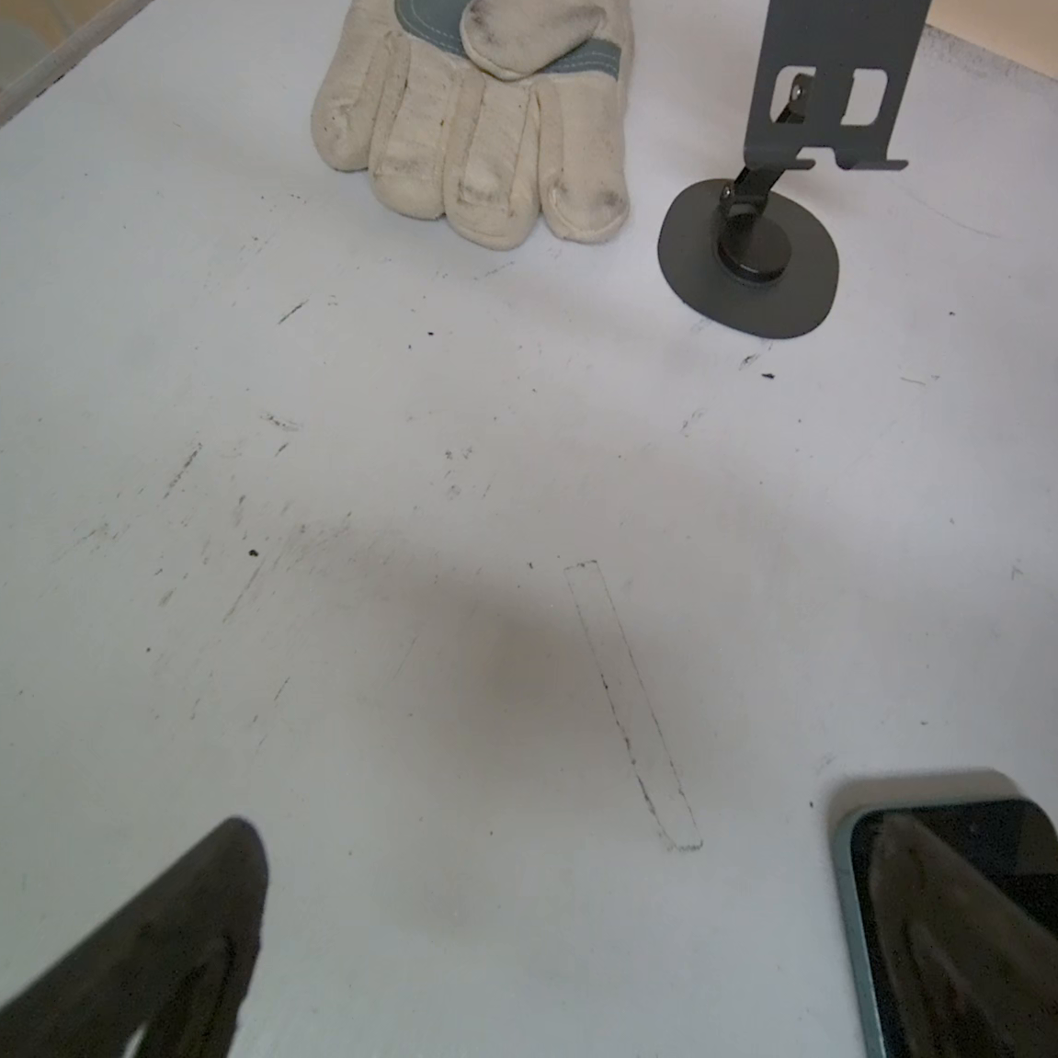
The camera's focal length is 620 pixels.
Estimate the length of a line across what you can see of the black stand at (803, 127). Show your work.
Real span ≈ 5.9 cm
Edge pixels: (752, 104), (898, 169)
Span in pixels = √((898 - 752)² + (169 - 104)²) = 160 px
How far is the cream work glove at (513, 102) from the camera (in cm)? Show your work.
Real span ≈ 13.4 cm
Edge pixels: (315, 102), (623, 102)
Span in pixels = 623 - 315 = 308 px
Depth = focal length · real span / span in pixels = 620 · 13.4 / 308 = 27.0 cm
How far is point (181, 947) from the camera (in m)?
0.075
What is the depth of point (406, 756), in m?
0.184
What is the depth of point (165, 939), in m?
0.072
